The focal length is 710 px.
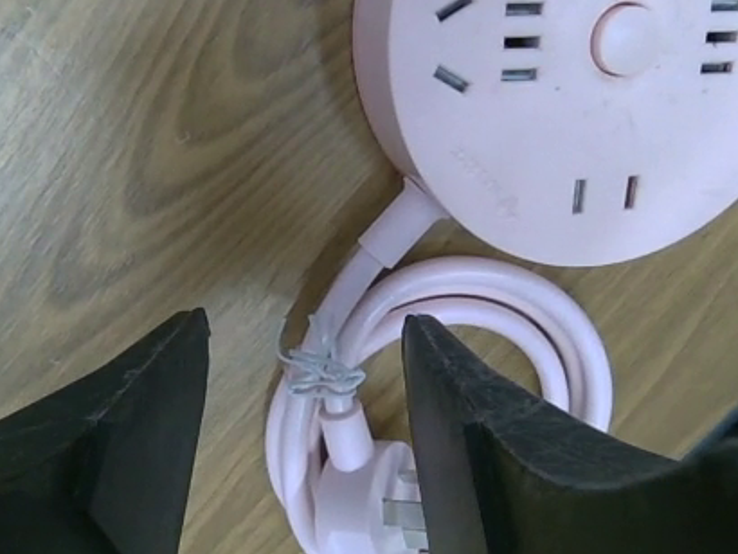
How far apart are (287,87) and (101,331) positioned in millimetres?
74

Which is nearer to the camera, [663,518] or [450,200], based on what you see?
[663,518]

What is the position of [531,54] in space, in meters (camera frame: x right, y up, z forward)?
(0.032, 0.044, 0.139)

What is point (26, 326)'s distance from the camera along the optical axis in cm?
16.5

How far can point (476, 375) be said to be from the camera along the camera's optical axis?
0.106 metres

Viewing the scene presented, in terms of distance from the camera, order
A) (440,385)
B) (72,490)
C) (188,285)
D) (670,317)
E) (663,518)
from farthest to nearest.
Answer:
1. (670,317)
2. (188,285)
3. (440,385)
4. (72,490)
5. (663,518)

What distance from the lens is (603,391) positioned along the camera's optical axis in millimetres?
197

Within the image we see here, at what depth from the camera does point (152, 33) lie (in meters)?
0.146

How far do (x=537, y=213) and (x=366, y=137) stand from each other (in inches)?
1.73

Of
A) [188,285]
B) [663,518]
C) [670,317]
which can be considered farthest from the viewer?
[670,317]

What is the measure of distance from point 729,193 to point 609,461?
113 mm

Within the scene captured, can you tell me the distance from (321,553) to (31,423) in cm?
11.5

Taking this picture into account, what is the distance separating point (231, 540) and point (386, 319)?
83mm

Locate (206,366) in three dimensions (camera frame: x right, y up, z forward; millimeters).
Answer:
(-34, -18, 145)

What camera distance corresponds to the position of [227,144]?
0.524ft

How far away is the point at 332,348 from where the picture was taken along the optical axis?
6.69 inches

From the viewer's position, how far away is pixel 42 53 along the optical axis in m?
0.142

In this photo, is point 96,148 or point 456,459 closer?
point 456,459

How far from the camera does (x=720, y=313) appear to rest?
0.215m

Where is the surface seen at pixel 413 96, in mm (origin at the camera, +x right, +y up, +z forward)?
(8, 35, 137)

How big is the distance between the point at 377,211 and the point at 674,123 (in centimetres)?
7.0

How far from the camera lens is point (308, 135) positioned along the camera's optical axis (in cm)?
16.4

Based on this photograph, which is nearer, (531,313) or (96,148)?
(96,148)
